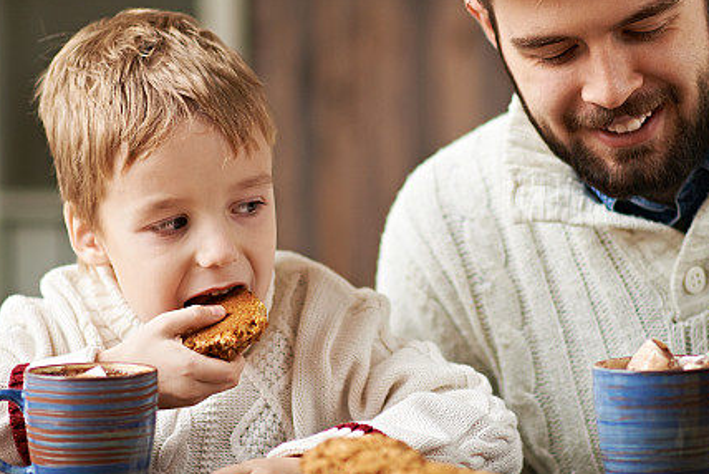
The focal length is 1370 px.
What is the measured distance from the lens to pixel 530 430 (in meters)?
1.56

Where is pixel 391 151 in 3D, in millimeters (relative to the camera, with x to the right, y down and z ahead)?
(91, -208, 3346)

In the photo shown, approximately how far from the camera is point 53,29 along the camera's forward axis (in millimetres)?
3691

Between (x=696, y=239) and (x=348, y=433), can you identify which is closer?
(x=348, y=433)

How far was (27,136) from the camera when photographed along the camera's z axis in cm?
365

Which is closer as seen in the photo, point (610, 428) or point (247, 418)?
point (610, 428)

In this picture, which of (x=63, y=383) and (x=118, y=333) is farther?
(x=118, y=333)

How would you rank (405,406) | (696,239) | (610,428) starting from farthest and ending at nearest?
1. (696,239)
2. (405,406)
3. (610,428)

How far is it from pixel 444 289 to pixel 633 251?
23 cm

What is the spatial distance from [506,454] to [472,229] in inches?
19.2

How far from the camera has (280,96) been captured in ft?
10.9

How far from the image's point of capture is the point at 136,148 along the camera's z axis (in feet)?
4.00

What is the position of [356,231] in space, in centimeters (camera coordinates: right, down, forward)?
(1, -1, 337)

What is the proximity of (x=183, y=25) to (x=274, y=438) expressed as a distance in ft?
1.33

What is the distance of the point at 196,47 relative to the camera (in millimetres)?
1288

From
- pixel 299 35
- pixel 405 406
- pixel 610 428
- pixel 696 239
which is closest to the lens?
pixel 610 428

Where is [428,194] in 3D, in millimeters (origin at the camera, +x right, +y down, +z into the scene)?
(90, -52, 1681)

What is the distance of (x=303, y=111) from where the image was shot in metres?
3.34

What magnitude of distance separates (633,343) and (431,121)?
71.7 inches

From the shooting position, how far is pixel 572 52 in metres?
1.37

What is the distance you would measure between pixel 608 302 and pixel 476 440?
1.49ft

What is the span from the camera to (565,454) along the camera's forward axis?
1553 mm

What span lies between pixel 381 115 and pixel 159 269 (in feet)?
7.06
